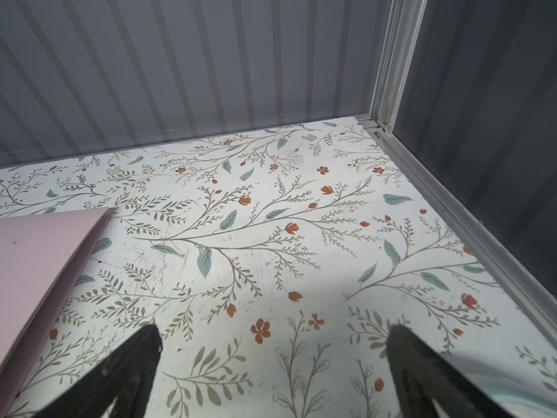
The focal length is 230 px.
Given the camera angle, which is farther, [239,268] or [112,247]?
[112,247]

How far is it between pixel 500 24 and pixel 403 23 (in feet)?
0.51

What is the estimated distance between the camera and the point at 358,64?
0.42m

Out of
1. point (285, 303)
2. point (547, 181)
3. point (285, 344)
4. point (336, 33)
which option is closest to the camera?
point (285, 344)

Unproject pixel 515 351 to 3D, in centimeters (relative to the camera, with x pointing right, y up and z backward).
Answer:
(17.0, -9.6, -17.3)

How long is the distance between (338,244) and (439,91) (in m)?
0.28

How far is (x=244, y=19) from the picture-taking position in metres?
0.35

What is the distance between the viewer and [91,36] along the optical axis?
0.33 metres

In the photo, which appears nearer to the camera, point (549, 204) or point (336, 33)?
point (549, 204)

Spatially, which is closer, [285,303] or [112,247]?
[285,303]

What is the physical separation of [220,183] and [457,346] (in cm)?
29.2

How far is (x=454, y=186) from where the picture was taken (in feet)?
1.10

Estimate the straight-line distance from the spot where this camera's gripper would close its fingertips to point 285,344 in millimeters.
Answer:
104

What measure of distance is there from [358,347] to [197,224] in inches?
7.89

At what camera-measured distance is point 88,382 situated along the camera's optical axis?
0.06 meters

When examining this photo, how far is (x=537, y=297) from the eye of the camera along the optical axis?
8.70 inches

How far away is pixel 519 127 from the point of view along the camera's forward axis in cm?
24.6

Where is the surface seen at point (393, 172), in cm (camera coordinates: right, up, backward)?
(15.3, 4.6, -31.6)

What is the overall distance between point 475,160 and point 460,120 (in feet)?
0.18

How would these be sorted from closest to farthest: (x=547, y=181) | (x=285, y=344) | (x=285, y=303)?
(x=285, y=344), (x=285, y=303), (x=547, y=181)

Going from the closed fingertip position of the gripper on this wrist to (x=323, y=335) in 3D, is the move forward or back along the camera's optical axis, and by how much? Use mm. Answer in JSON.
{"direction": "forward", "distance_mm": 93}

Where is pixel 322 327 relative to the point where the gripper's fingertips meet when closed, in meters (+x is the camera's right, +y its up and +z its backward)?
(0.038, -0.042, -0.097)

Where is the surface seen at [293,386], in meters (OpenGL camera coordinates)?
(0.010, -0.117, -0.168)

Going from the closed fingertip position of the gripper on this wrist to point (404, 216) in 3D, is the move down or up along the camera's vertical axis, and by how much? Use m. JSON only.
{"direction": "up", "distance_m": 0.041}

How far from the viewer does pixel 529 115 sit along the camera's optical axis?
0.773ft

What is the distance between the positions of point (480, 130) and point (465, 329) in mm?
228

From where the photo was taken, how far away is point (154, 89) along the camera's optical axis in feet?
1.28
